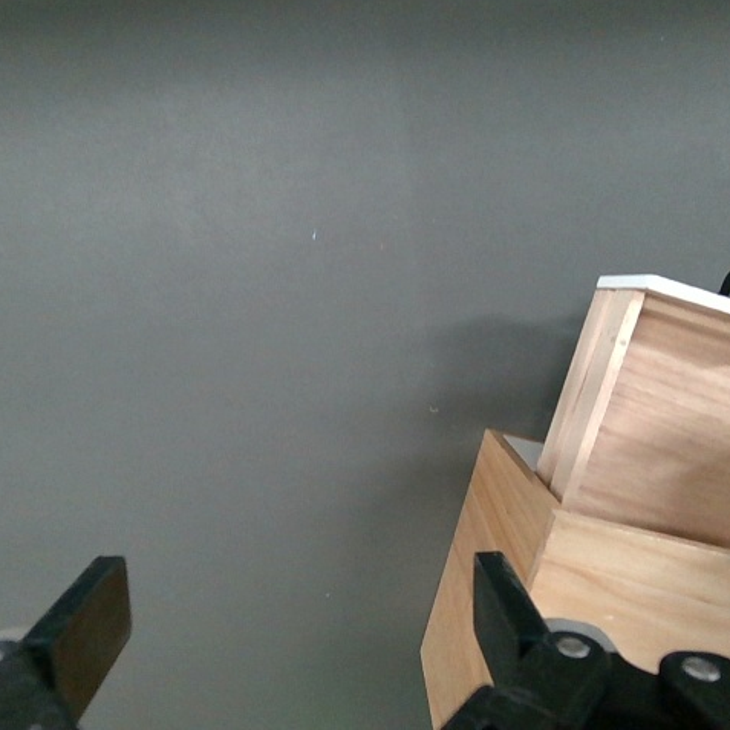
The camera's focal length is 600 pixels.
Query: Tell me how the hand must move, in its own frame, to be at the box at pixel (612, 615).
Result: 19.1 centimeters right, 12.2 centimeters down and 21.9 centimeters forward
